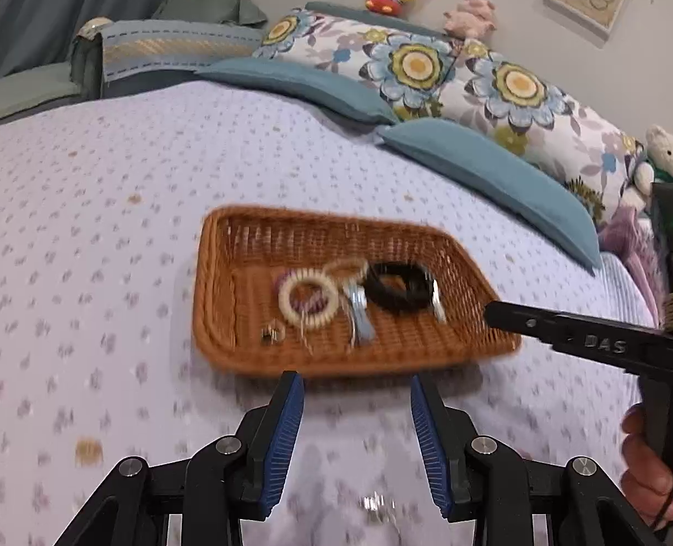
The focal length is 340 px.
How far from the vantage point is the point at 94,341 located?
221 millimetres

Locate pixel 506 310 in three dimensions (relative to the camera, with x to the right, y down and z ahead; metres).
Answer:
(0.109, 0.024, 0.198)

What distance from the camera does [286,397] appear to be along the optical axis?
0.336ft

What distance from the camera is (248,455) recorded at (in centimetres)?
7.3

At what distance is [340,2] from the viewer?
1.153m

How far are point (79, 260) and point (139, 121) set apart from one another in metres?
0.480

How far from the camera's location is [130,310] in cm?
25.9

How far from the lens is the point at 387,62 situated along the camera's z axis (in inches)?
35.99

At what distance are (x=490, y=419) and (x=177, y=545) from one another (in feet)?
0.924

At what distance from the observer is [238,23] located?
1.320 meters

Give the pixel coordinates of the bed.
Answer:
(64, 246)

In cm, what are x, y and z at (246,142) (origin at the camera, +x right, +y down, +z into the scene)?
(-18.5, -26.6, 64.1)

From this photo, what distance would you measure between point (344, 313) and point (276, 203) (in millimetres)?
227

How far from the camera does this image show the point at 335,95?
0.766m

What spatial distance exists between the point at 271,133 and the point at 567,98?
88.5 centimetres

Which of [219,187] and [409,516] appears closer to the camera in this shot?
[409,516]

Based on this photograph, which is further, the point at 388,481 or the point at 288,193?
the point at 288,193

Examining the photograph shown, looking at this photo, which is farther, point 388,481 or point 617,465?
point 617,465
